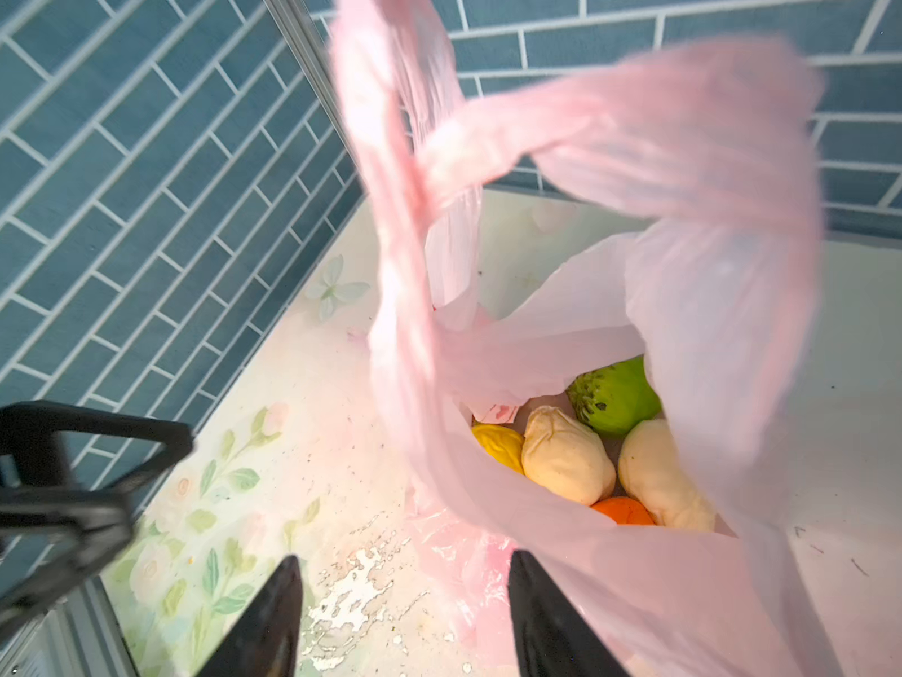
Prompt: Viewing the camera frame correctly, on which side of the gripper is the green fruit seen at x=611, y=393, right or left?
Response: right

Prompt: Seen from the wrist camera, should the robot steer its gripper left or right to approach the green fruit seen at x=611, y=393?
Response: right

